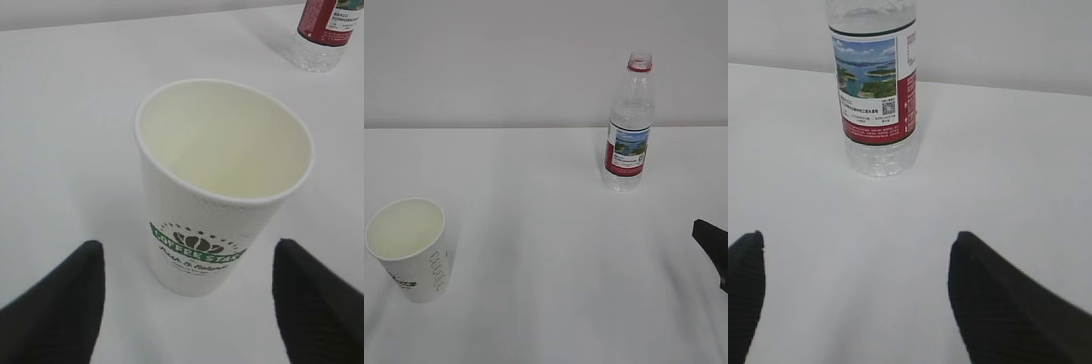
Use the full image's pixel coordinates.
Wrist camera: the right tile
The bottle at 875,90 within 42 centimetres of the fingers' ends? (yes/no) Yes.
